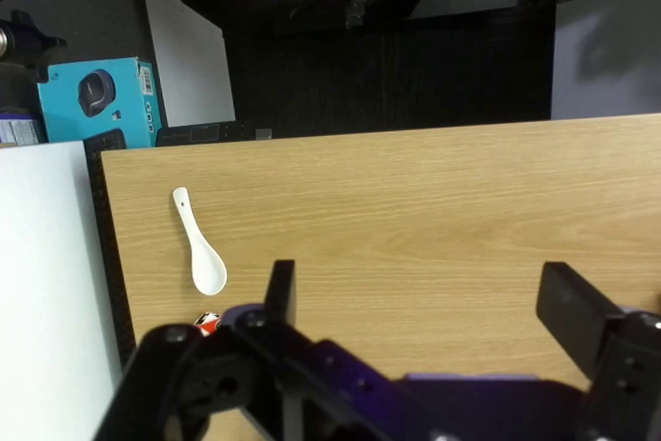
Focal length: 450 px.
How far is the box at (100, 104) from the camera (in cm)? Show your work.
Physical size ≈ 15.1 cm
Edges: (43, 110), (157, 100)
Size in the image = √((157 − 43)² + (110 − 100)²) = 114 px
Depth = focal length × physical size ÷ size in the image = 450 × 15.1 ÷ 114 = 59.6 cm
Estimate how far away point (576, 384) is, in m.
0.614
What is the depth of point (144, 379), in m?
0.092
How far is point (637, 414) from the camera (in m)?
0.076
